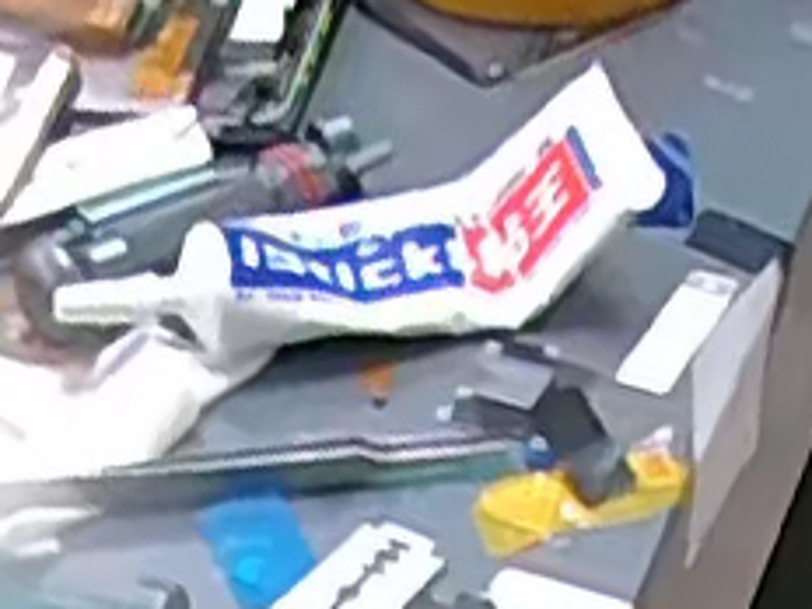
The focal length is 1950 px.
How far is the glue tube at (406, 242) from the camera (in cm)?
44.0
